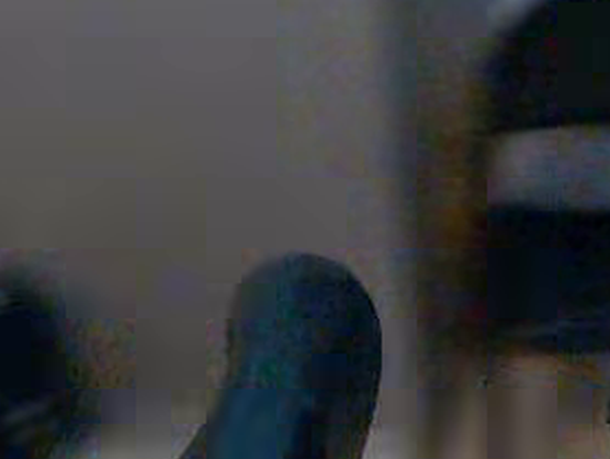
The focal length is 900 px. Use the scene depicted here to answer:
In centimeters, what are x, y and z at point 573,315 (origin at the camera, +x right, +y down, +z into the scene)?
(25.5, 8.2, 82.9)

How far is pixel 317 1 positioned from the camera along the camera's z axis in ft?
2.741

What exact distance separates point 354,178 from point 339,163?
22 mm

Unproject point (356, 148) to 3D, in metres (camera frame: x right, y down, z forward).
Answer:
(0.052, -0.079, 0.896)

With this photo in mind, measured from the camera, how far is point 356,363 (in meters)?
0.092

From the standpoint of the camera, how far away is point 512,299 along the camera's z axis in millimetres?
864

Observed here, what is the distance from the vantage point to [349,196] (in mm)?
930

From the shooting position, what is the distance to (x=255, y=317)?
0.091 m

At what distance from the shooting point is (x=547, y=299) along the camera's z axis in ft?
2.797

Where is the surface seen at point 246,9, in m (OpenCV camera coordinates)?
(-0.052, -0.203, 0.864)

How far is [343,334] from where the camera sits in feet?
0.299

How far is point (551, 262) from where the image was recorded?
89.0cm

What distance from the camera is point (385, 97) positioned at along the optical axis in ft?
2.813
